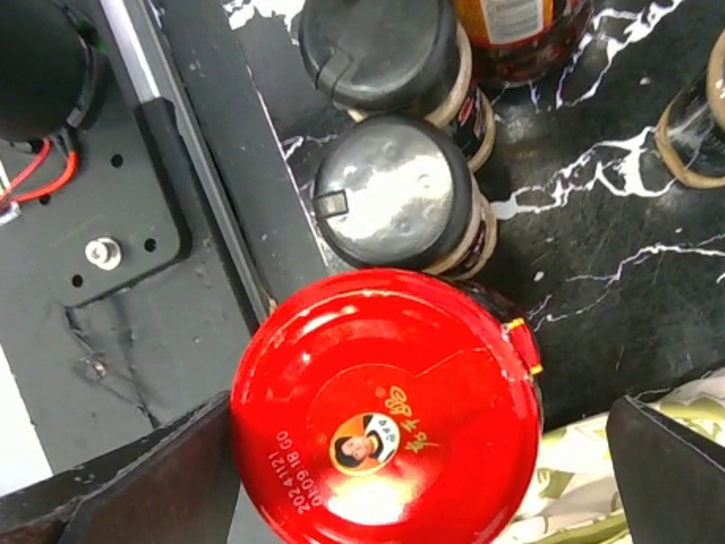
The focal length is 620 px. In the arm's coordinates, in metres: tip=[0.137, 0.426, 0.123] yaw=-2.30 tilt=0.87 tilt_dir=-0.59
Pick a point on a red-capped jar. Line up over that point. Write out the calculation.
Red-capped jar: pixel (386, 397)
Where the gripper would land: (428, 409)
Error right in the picture ≈ -0.003 m
Error up in the picture ≈ 0.007 m
Picture right, in the arm's axes = (cos(yaw), sin(yaw)) = (cos(-2.30), sin(-2.30)) = (-0.666, -0.746)
Picture up, in the arm's axes = (-sin(yaw), cos(yaw)) = (0.746, -0.666)
Move = error right × picture right + error up × picture up = -0.003 × (-0.666, -0.746) + 0.007 × (0.746, -0.666) = (0.007, -0.002) m
Goal = tip + move = (0.137, 0.426) + (0.007, -0.002) = (0.144, 0.424) m
Length of the move = √(0.007² + (-0.002)²) = 0.007 m
Lined up before moving (within 0.02 m)? 0.007 < 0.02, so yes
